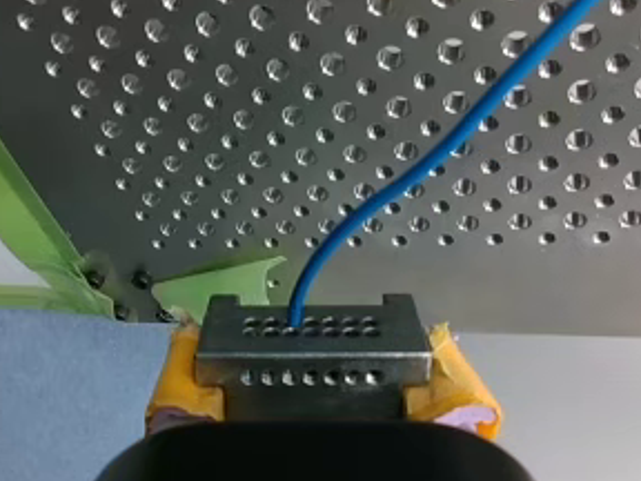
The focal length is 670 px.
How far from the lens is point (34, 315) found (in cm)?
43.4

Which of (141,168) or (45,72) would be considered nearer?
(45,72)

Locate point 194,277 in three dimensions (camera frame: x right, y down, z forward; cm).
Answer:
(-6.6, 1.9, 34.8)

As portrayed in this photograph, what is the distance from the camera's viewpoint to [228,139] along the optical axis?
10.97 inches

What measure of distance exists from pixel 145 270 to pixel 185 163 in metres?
0.09

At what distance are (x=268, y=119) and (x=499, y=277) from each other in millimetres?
128

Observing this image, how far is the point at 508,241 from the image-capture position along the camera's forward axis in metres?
0.29

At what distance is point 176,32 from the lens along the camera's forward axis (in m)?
0.24

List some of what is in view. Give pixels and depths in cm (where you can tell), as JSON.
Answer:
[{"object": "blue cable", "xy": [448, 139]}, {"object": "perforated table", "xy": [159, 105], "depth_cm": 26.7}]

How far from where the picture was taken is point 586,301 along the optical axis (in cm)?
30.8

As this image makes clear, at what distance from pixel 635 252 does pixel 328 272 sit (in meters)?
0.13

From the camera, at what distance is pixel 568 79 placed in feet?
0.74

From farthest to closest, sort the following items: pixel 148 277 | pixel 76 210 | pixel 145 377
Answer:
pixel 145 377 → pixel 148 277 → pixel 76 210

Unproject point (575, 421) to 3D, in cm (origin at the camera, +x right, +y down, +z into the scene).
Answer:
(15.1, 10.8, 40.1)

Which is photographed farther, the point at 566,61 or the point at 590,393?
the point at 590,393

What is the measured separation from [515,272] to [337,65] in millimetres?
128

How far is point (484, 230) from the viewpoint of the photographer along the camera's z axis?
0.29 m

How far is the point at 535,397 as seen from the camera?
15.39 inches
